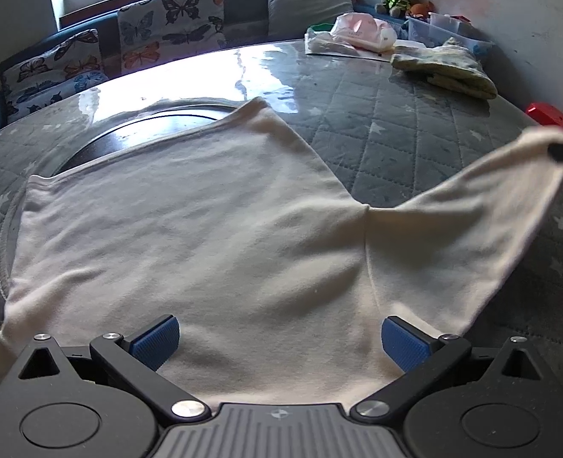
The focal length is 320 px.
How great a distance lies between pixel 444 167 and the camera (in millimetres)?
275

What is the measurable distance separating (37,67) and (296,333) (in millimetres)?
1850

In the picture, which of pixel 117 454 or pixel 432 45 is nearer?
pixel 117 454

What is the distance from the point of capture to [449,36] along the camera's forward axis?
1120 mm

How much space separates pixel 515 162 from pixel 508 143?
0.19 m

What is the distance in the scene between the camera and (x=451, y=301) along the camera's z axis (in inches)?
6.57

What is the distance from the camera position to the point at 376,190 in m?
0.25

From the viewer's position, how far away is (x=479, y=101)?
406 mm

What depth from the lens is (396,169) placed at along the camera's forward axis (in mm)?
270

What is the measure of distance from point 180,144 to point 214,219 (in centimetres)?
11.9

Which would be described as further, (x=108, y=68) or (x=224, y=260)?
(x=108, y=68)

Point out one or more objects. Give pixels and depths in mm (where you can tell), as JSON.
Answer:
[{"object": "glossy clear sheet", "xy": [385, 113]}, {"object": "cream-white long-sleeved cotton shirt", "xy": [194, 240], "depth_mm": 216}, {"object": "folded pale yellow-green patterned garment", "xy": [445, 70], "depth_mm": 408}]

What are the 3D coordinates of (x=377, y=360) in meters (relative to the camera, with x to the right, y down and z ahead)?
(0.050, 0.068, 0.148)

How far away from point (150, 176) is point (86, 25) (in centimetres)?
170.7

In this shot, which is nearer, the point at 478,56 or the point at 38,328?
the point at 38,328

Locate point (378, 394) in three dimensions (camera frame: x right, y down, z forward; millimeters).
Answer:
(23, 39, 64)

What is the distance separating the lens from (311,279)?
0.18 metres

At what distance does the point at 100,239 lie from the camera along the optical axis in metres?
0.22
